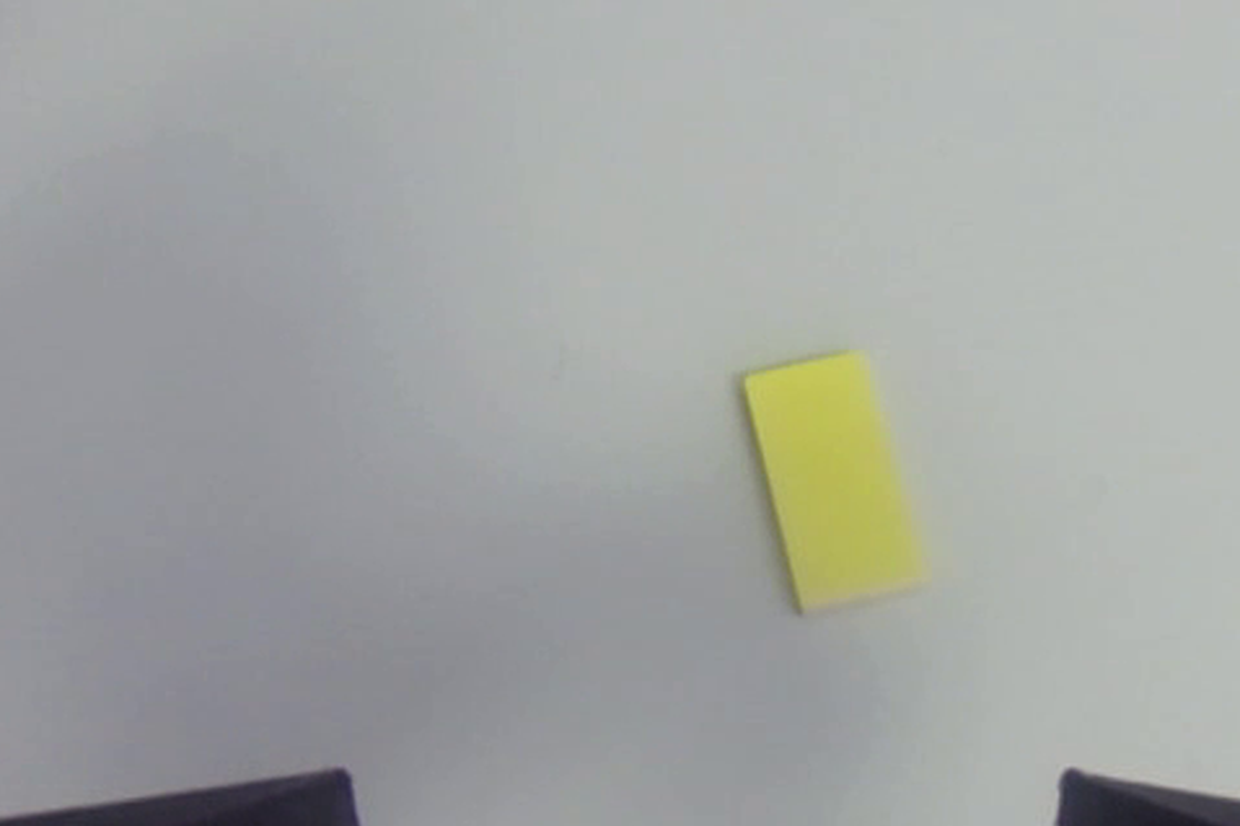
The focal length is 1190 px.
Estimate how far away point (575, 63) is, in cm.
23.4
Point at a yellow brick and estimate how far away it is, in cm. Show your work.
Pixel: (834, 480)
Edge pixels: (798, 362), (866, 601)
Apparent span = sqrt((866 - 798)^2 + (601 - 362)^2) = 248 px
Real span ≈ 4.3 cm
Distance from the camera = focal length * real span / apparent span = 1190 * 4.3 / 248 = 20.6 cm
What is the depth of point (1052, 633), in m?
0.188
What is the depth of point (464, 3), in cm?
24.3
